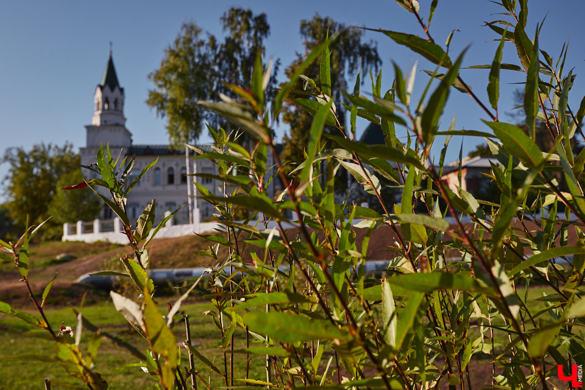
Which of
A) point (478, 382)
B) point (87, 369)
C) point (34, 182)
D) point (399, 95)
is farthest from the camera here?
point (34, 182)

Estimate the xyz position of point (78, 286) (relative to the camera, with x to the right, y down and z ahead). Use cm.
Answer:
(-614, 262, 1173)

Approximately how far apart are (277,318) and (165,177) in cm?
3484

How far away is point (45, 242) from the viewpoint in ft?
82.3

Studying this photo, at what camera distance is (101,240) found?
23000 mm

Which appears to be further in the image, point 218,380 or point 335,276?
point 218,380

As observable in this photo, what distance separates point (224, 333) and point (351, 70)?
70.8 feet

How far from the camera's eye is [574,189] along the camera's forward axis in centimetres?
52

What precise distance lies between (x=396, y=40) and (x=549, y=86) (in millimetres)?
451

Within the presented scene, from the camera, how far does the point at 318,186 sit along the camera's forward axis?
706 millimetres

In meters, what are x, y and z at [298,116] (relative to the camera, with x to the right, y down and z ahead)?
(0.29, -4.02, 21.05)

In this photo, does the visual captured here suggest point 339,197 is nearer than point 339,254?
No

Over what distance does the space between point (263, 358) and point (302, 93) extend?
556 centimetres

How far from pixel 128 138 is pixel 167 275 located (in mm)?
25573

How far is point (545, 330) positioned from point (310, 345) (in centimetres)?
65

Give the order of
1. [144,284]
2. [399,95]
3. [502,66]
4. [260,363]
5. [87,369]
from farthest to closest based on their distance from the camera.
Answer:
[260,363]
[502,66]
[144,284]
[87,369]
[399,95]

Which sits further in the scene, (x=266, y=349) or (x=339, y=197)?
(x=339, y=197)

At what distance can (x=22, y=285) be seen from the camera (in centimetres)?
1172

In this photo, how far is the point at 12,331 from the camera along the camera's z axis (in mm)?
7594

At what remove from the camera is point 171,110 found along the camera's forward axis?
2048 cm

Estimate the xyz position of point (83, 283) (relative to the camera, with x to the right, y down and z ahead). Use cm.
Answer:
(-612, 260, 1198)

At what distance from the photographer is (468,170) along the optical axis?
84.1 feet

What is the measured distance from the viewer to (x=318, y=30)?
70.0 feet
